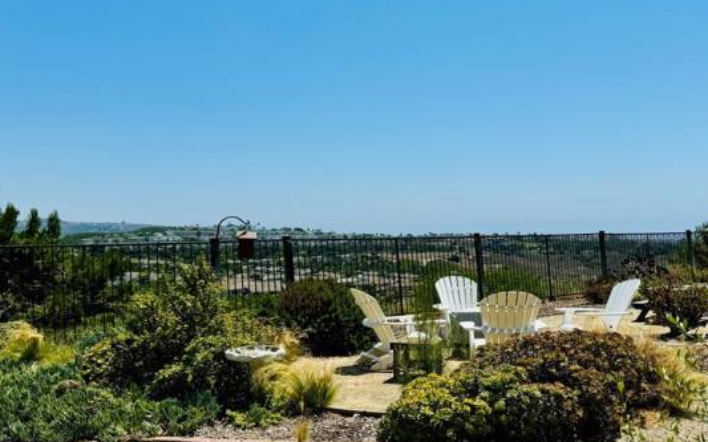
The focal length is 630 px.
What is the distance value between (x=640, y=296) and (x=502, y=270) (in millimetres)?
3050

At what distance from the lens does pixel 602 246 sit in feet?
53.8

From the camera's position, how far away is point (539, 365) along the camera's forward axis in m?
5.35

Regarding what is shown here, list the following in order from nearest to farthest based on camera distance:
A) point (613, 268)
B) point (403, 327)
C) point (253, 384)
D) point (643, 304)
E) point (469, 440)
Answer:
1. point (469, 440)
2. point (253, 384)
3. point (403, 327)
4. point (643, 304)
5. point (613, 268)

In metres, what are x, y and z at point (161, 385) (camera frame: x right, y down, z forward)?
(-1.93, 1.66, 6.53)

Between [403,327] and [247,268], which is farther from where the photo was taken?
[247,268]

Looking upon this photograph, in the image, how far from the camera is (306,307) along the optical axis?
9463 millimetres

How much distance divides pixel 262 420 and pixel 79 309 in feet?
26.9

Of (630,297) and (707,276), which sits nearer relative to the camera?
(630,297)

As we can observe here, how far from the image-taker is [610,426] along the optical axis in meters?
4.87

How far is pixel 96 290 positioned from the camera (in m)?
13.3

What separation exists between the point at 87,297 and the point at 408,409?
9.61 meters

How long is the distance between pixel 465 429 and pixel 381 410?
137cm

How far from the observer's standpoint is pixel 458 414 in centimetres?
477

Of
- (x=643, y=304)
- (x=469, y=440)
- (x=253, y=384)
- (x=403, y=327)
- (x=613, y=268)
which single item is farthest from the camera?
(x=613, y=268)

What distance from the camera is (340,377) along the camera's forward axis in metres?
7.68

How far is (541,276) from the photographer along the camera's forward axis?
15033 mm

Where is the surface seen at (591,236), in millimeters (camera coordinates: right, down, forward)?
(6346, 436, 16234)

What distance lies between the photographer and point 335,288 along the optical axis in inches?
389

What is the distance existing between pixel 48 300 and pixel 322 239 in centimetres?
539

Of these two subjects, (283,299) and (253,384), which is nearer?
(253,384)

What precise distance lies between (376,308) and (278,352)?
6.10 feet

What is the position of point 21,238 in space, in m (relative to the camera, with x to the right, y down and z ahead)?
(-7.28, 0.38, 14.51)
